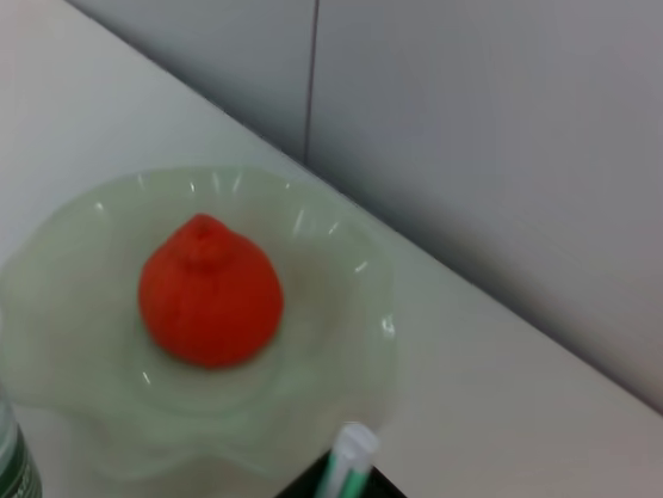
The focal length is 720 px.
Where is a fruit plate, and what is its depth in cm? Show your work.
Pixel: (147, 412)
Edge pixels: (1, 327), (391, 316)
Size in pixels = √((391 - 1)² + (327 - 316)²) = 390 px
Physical size ≈ 23.0 cm
Distance = focal length · physical size / size in pixels = 720 · 23.0 / 390 = 42.5 cm
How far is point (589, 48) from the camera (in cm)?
36.6
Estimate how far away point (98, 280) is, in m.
0.436
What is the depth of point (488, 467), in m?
0.389
